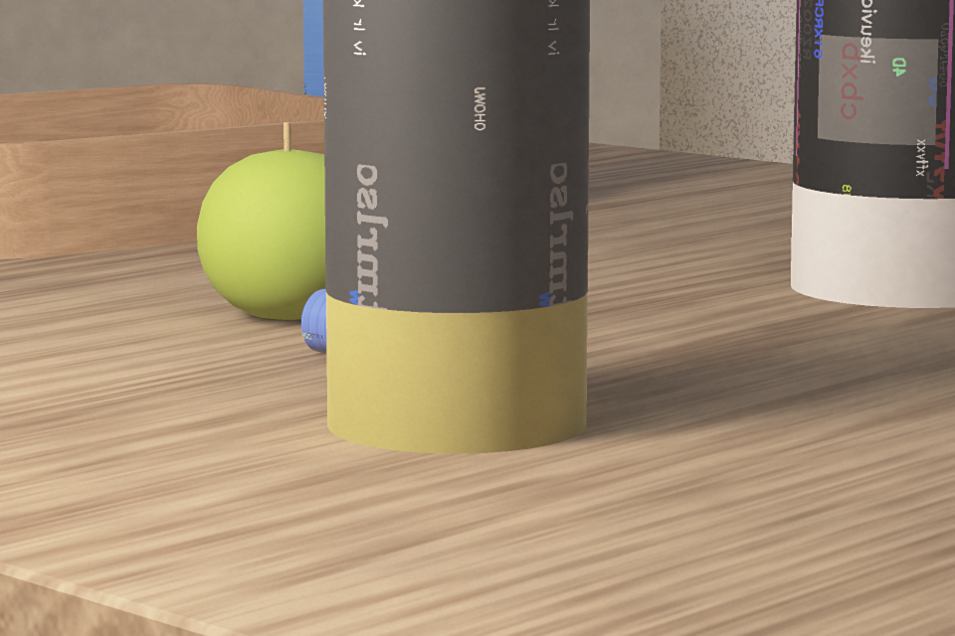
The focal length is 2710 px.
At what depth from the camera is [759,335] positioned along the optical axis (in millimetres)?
933

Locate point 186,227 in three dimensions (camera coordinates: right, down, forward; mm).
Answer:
(-122, -38, 1138)

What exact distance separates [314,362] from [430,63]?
0.175 m

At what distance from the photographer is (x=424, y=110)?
74.2 centimetres

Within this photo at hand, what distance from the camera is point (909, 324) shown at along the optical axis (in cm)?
95.3

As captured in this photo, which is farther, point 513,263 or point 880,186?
point 880,186

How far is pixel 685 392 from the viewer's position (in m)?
0.840

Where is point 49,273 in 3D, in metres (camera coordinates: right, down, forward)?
(-0.168, -0.017, 1.060)

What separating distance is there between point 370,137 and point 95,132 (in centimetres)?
58.9

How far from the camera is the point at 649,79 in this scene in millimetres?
3820

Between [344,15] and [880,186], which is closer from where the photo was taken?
[344,15]

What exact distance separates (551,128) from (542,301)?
49 millimetres

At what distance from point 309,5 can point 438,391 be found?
1.888 feet

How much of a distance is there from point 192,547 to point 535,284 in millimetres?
144

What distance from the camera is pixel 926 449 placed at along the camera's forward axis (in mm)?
763

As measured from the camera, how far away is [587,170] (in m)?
0.775

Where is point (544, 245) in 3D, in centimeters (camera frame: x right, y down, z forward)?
(1.9, -2.0, 75.6)

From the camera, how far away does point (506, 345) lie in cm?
75.5

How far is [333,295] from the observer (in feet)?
2.537

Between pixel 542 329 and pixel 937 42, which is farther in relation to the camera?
pixel 937 42

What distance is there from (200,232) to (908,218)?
25.5cm
